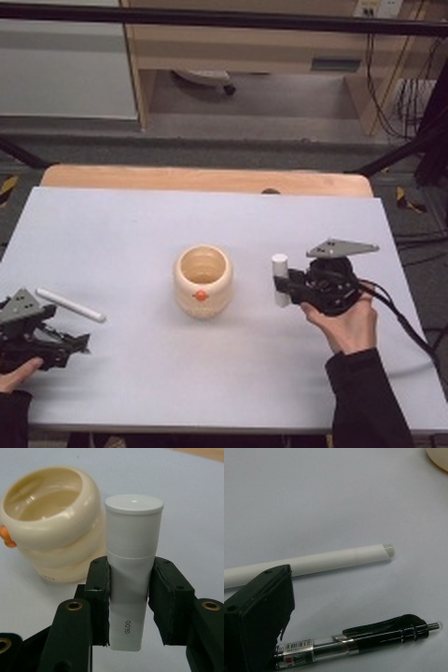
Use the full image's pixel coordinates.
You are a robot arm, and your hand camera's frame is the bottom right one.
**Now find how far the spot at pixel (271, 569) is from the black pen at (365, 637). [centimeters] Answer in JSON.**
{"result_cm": 6.4}

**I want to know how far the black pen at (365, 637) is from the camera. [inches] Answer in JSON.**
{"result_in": 4.5}

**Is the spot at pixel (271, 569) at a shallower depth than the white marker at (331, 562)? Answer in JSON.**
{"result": true}

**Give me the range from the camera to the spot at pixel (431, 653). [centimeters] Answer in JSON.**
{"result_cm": 11.6}

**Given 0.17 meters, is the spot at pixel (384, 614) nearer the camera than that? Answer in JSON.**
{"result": true}

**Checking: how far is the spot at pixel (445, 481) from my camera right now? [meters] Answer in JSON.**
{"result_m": 0.208}

